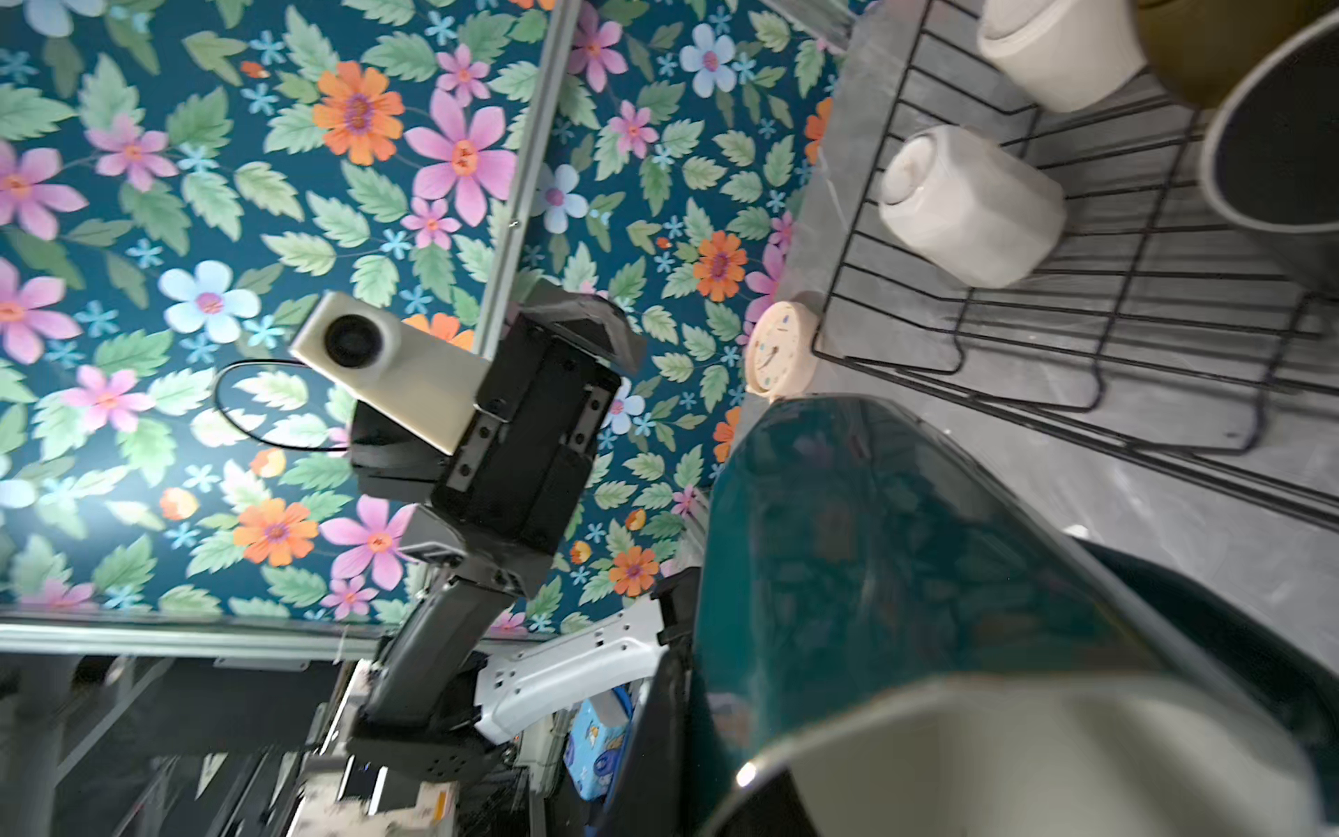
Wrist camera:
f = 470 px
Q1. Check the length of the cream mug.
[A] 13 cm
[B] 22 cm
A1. [A]

